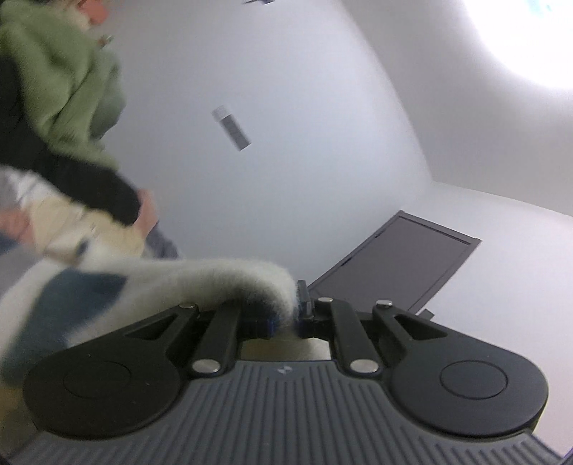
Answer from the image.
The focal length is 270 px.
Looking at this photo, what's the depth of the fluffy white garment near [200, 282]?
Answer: Around 10.5 cm.
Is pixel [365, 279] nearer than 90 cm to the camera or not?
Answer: No.
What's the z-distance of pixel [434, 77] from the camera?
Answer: Around 167.0 cm.
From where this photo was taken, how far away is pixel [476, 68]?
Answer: Around 129.2 cm.
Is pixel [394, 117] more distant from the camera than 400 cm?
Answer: No.
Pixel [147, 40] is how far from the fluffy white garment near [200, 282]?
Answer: Around 208.9 cm.
